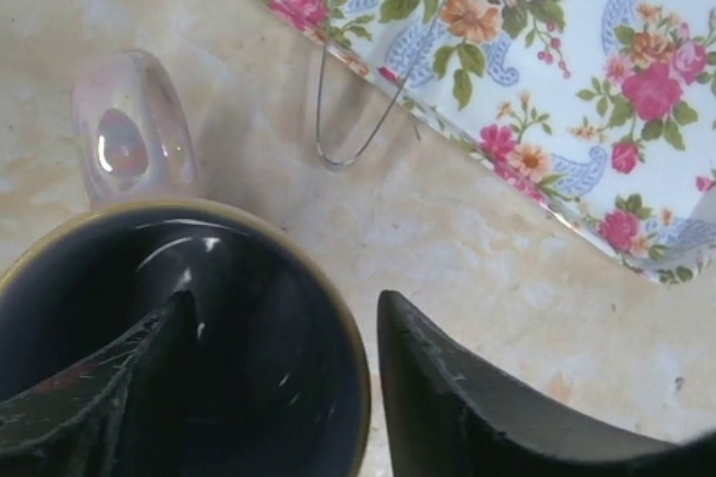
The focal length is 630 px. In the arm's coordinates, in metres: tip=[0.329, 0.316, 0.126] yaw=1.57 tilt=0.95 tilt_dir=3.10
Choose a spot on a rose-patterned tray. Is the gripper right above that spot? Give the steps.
Rose-patterned tray: pixel (657, 10)
Going straight down, the gripper lands at: (276, 288)
Gap right in the picture: about 0.162 m
Gap up in the picture: about 0.118 m
Picture right, in the arm's axes = (cos(yaw), sin(yaw)) = (cos(1.57), sin(1.57)) = (0.001, 1.000)
Picture up, in the arm's axes = (-sin(yaw), cos(yaw)) = (-1.000, 0.001)
Move = gap right * picture right + gap up * picture up = 0.162 * (0.001, 1.000) + 0.118 * (-1.000, 0.001) = (-0.118, 0.162) m
Target = tip + move = (0.329, 0.316) + (-0.118, 0.162) = (0.211, 0.478) m
Length of the move = sqrt((-0.118)^2 + 0.162^2) = 0.200 m
Lined up (within 0.02 m)? 0.200 >= 0.02, so no
